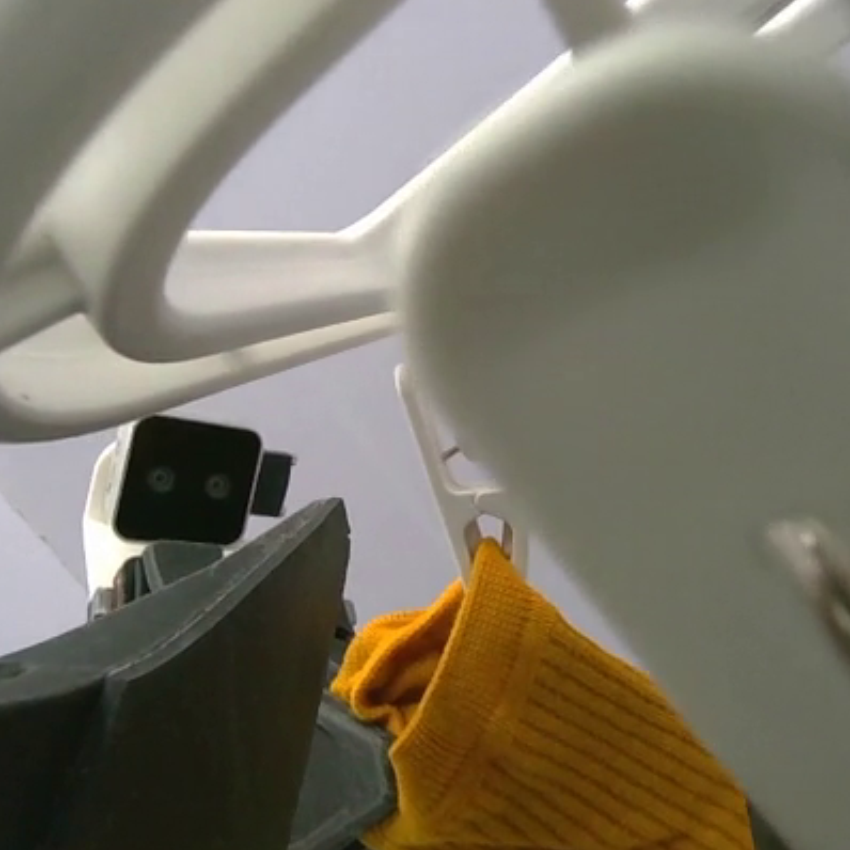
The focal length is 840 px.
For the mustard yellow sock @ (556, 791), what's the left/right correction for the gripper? 0.6 cm to the right.
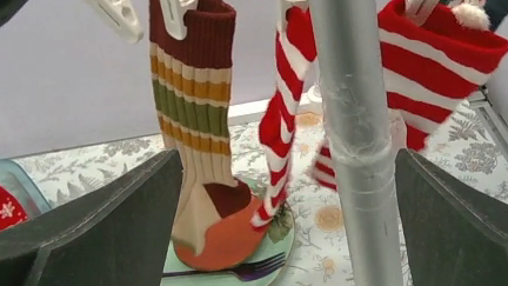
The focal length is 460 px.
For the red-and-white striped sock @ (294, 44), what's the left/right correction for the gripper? 0.3 cm to the right.
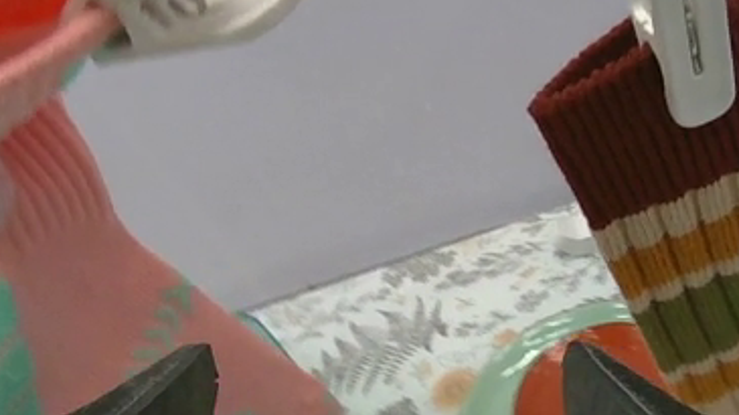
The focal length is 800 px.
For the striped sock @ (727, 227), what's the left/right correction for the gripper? 8.2 cm to the right.
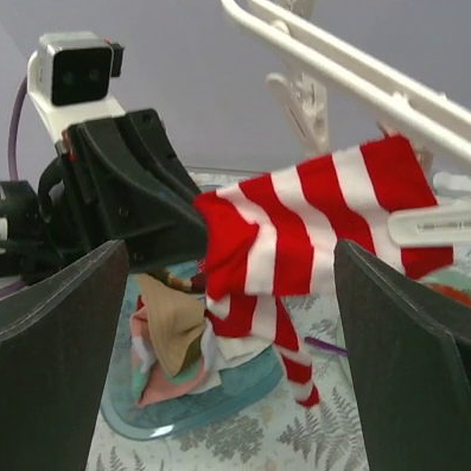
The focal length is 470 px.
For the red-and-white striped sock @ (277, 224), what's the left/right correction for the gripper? 2.2 cm to the right.
